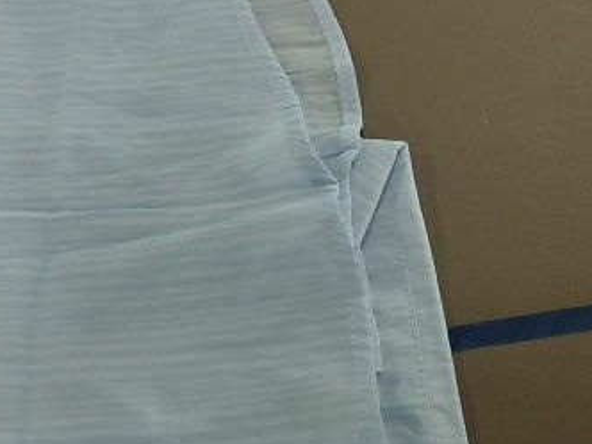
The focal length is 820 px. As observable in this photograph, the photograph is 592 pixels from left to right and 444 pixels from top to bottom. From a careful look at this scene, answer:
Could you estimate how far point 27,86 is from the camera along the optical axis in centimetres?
41.5

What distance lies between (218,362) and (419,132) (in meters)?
0.127

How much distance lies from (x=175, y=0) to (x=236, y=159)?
3.73 inches

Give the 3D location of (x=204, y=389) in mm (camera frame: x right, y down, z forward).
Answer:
(-36, 67, 336)

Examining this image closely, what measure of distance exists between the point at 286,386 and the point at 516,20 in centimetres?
18.5

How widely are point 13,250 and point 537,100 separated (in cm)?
24.1

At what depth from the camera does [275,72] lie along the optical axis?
379 mm

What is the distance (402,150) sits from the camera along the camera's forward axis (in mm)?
349

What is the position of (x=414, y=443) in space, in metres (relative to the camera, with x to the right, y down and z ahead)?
(0.044, 0.082, 0.307)

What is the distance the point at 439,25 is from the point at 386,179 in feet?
0.253

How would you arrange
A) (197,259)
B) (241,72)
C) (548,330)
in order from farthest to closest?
(241,72)
(197,259)
(548,330)

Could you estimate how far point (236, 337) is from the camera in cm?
34.1

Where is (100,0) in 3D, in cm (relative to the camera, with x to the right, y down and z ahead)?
(-9.7, -11.1, 42.0)

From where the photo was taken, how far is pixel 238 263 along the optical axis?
352mm

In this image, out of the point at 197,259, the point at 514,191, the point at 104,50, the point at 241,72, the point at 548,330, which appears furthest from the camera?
the point at 104,50

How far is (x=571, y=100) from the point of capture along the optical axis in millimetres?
335

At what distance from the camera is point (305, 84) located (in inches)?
14.70

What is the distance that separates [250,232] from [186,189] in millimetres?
39

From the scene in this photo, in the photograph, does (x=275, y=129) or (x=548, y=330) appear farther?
(x=275, y=129)

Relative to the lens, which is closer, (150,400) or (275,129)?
(150,400)

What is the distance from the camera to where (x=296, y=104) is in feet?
1.216

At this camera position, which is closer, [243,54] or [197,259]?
[197,259]

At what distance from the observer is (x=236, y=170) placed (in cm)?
36.8
